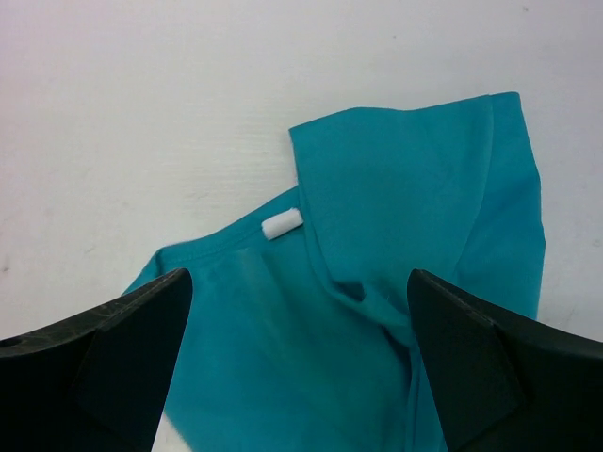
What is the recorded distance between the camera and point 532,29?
10.57 inches

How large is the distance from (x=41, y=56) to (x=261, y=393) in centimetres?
29.7

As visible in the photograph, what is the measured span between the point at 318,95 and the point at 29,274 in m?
0.235

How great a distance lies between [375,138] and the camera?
0.810 feet

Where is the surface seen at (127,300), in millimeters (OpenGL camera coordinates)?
(-50, -22, -106)

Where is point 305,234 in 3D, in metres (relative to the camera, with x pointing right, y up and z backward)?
(0.004, -0.007, -0.240)

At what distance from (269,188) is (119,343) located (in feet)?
0.564

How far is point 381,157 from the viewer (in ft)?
0.799

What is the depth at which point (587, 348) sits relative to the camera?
0.067 meters

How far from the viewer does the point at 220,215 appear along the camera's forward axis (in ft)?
0.823

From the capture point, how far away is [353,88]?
265 millimetres

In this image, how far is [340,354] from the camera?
0.222 m

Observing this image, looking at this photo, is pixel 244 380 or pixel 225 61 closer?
pixel 244 380

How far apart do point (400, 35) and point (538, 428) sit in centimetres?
27.3

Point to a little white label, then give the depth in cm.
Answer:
(283,224), 24.2 cm

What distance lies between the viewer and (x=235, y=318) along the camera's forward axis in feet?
0.759

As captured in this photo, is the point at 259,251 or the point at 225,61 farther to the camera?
the point at 225,61

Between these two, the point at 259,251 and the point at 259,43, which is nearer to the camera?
the point at 259,251
